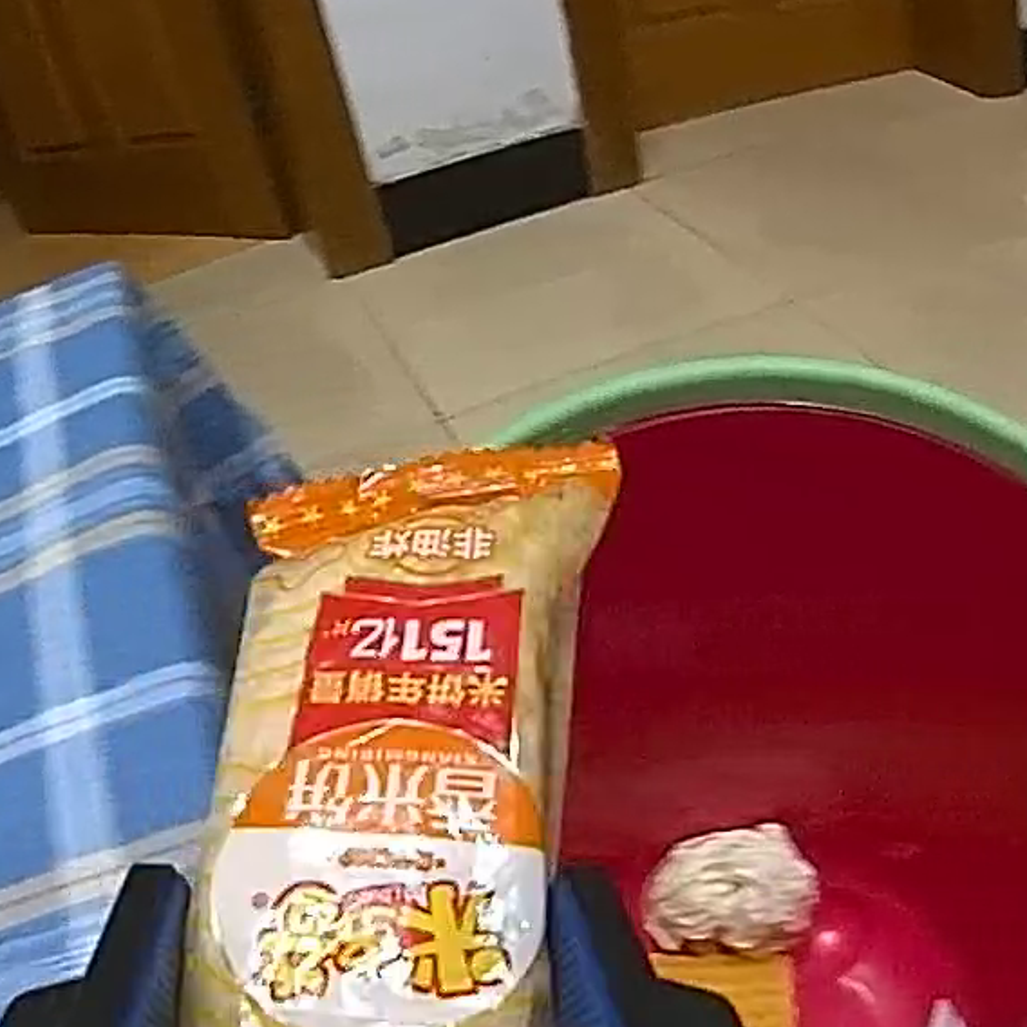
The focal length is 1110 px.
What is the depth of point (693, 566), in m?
0.347
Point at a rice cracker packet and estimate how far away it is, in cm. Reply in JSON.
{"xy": [364, 979], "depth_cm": 10.7}
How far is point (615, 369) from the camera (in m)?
1.320
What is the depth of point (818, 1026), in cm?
40.3
